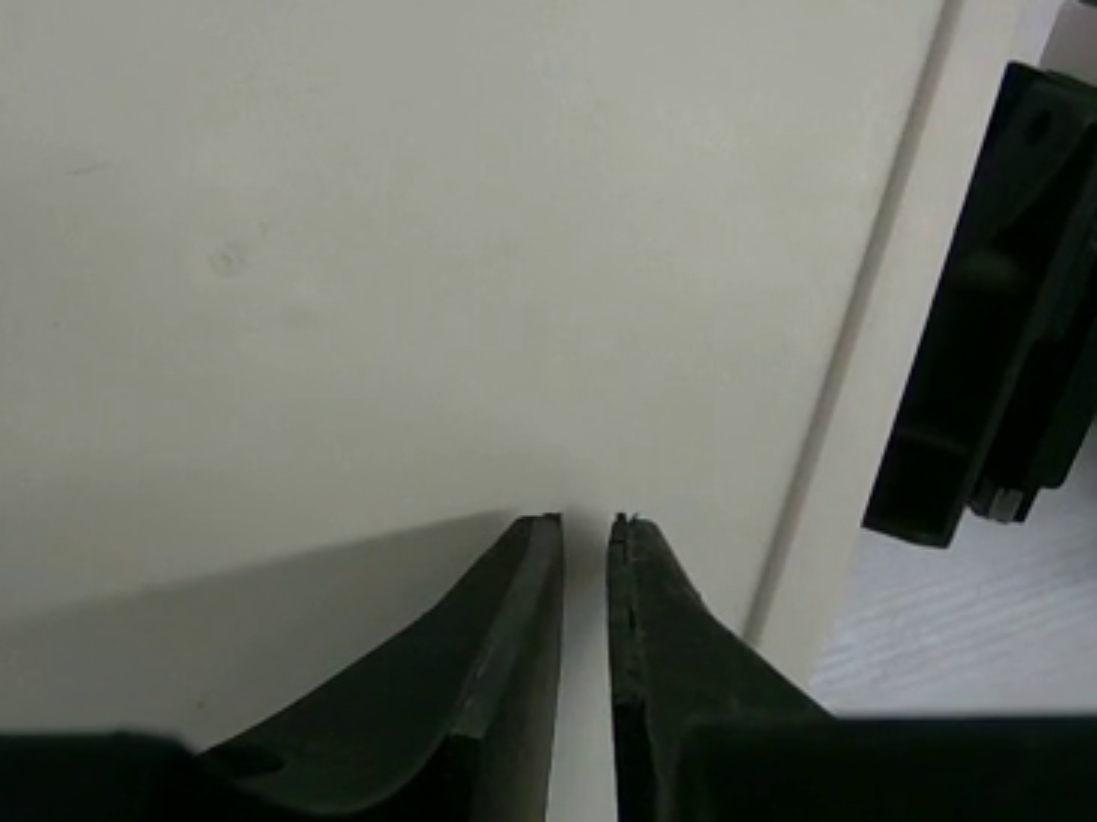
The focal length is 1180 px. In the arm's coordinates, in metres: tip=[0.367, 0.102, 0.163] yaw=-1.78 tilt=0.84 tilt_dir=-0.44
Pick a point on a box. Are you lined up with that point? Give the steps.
Box: at (262, 130)
Going straight down, the gripper lands at: (567, 539)
Gap right in the image ≈ -0.036 m
Gap up in the image ≈ 0.051 m
Image right, in the arm's axes = (cos(yaw), sin(yaw)) = (cos(-1.78), sin(-1.78)) = (-0.208, -0.978)
Image up, in the arm's axes = (-sin(yaw), cos(yaw)) = (0.978, -0.208)
Move = gap right × image right + gap up × image up = -0.036 × (-0.208, -0.978) + 0.051 × (0.978, -0.208) = (0.057, 0.025) m
New position = tip + move = (0.367, 0.102) + (0.057, 0.025) = (0.424, 0.127) m
Length of the move = √(0.057² + 0.025²) = 0.062 m
Lined up (within 0.02 m)? 0.062 ≥ 0.02, so no
